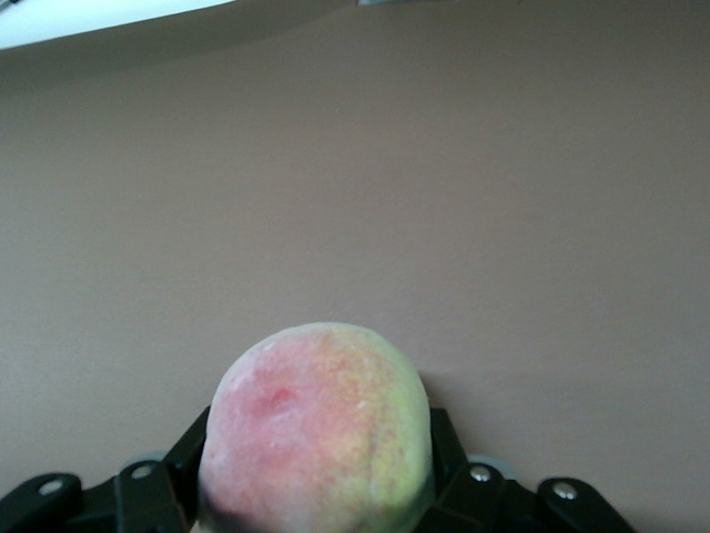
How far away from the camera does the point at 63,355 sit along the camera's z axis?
25.2 cm

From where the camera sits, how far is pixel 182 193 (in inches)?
11.04

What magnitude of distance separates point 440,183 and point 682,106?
0.413 feet

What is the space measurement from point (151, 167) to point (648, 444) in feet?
1.05

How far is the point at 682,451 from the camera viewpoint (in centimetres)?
15.9

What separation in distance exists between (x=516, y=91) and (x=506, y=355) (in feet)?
0.50

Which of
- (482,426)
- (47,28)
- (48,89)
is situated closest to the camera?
(482,426)

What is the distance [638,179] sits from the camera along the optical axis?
0.21 meters

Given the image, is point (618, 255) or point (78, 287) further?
point (78, 287)

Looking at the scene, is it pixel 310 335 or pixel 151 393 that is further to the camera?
pixel 151 393

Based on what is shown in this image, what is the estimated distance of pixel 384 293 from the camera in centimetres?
21.6

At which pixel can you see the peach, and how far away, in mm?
(317, 428), 114 mm

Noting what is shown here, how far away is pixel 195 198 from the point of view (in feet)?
0.91

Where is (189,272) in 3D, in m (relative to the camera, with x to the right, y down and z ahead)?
(-0.100, 0.003, 0.253)

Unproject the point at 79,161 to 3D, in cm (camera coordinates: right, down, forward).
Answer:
(-21.1, -8.1, 32.2)

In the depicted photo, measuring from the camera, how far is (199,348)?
23.1 centimetres

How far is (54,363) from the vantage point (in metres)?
0.25

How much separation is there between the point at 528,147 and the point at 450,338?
4.44 inches
